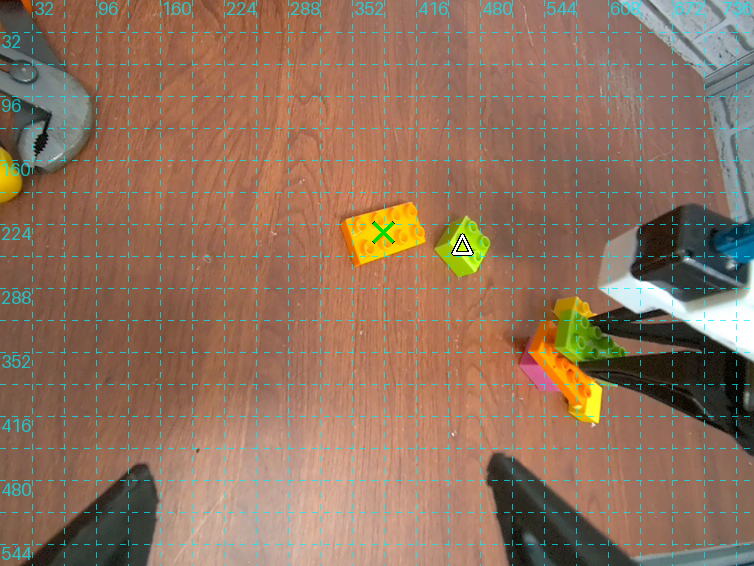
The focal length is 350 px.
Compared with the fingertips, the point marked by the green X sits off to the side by 4.2 centimetres right.
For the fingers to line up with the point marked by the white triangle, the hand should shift 10.6 centimetres right.
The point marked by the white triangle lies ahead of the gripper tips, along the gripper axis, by 19.2 centimetres.
